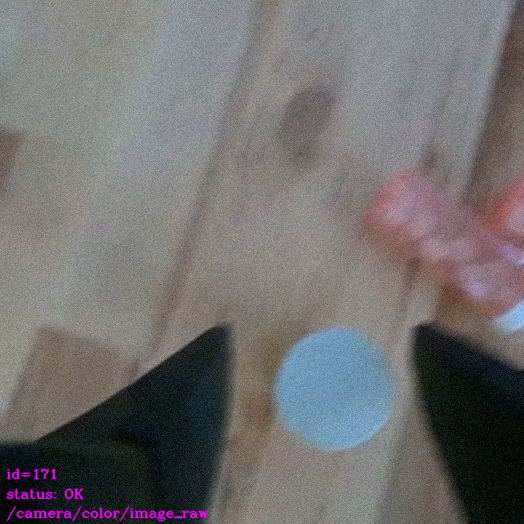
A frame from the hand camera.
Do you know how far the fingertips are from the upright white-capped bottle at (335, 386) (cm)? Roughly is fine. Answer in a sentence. The straight-line distance between the gripper tips and the upright white-capped bottle at (335, 386) is 1 cm.
